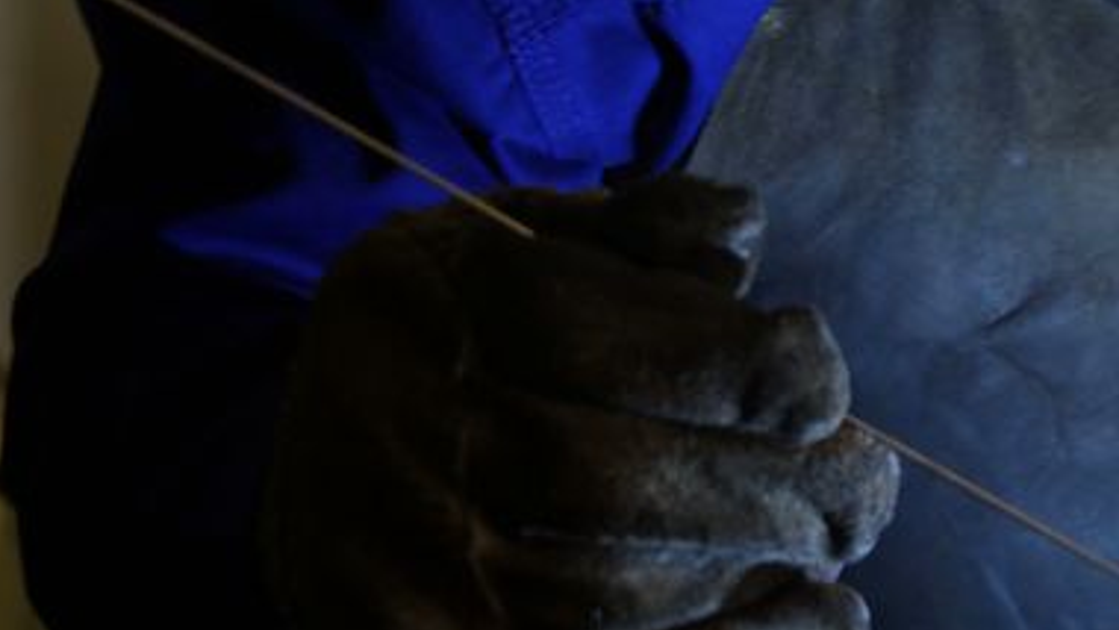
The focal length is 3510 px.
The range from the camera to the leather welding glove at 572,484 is 27.3 in.
